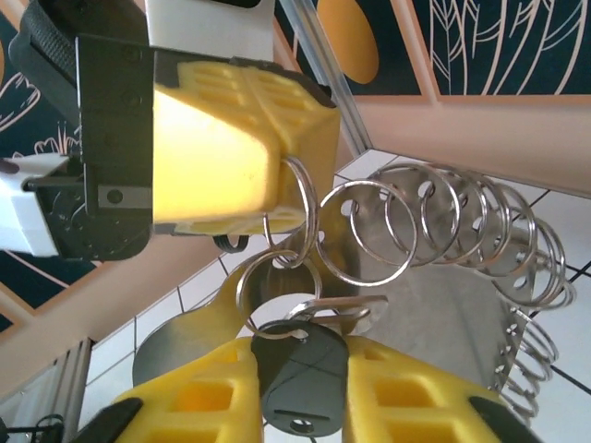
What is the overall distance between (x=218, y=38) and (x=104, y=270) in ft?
2.262

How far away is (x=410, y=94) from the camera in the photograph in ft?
1.999

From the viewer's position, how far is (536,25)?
373 mm

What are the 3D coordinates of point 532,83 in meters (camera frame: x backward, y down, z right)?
(-0.415, -0.163, 0.272)

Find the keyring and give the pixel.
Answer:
(414, 227)

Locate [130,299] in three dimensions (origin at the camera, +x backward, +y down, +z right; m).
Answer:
(-0.757, 0.155, -0.343)

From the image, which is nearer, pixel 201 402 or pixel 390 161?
pixel 201 402

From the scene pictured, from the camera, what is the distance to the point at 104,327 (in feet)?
2.476

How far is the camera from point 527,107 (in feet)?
1.433

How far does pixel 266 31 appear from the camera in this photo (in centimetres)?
15.2

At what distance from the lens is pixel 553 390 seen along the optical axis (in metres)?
0.285

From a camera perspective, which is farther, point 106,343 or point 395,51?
point 106,343

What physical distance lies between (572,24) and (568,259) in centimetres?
22.8

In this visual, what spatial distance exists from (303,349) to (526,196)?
47.8cm

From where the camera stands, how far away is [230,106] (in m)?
0.086

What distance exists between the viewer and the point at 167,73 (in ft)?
0.315

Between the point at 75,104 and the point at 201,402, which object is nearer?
the point at 201,402

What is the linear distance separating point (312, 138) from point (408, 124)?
634mm

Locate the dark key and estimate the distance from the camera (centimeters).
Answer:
(305, 378), 8.8 centimeters
